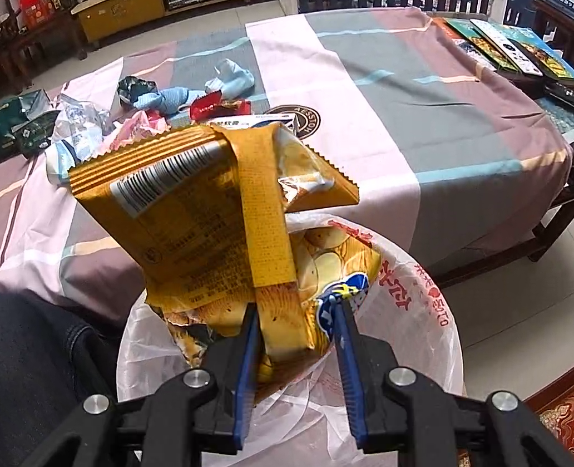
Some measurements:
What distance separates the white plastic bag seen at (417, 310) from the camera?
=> 279 millimetres
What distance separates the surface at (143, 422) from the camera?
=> 65 millimetres
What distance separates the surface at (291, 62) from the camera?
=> 518 millimetres
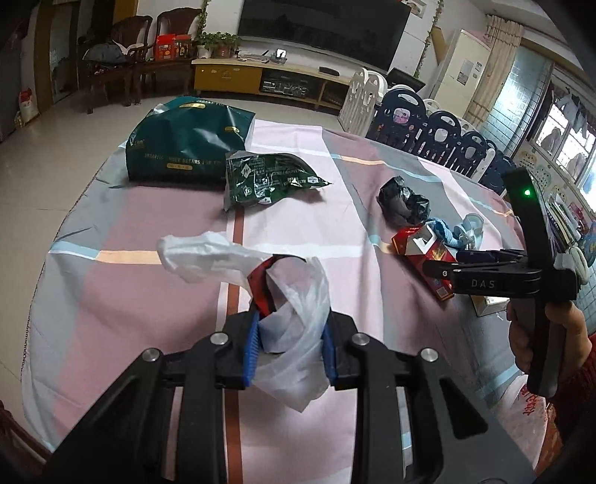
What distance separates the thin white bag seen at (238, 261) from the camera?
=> 111 millimetres
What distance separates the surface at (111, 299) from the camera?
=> 145 millimetres
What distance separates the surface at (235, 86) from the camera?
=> 1708 millimetres
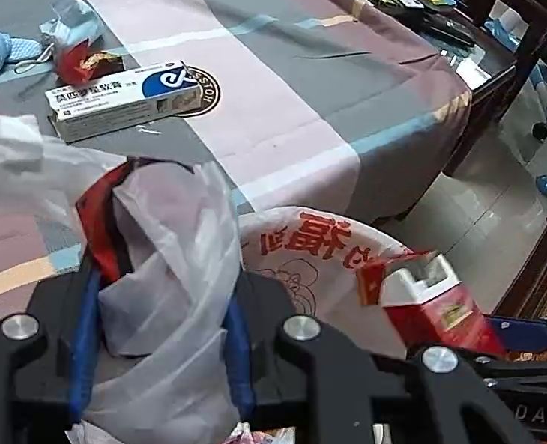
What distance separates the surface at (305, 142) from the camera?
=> 420 millimetres
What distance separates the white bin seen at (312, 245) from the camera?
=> 369 millimetres
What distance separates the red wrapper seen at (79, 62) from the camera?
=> 350 millimetres
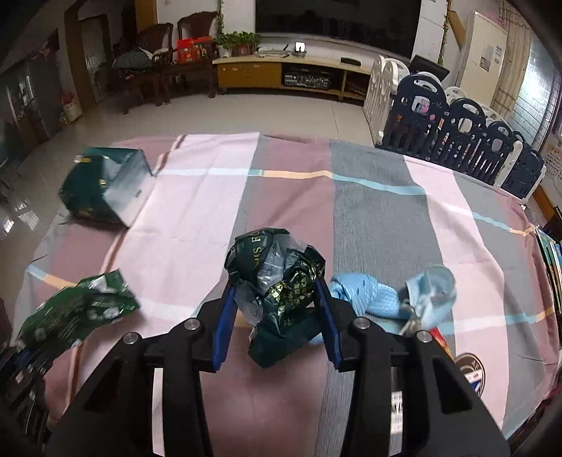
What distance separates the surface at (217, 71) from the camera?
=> 1616 millimetres
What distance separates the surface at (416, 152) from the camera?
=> 1176 millimetres
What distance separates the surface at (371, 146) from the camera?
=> 1305 millimetres
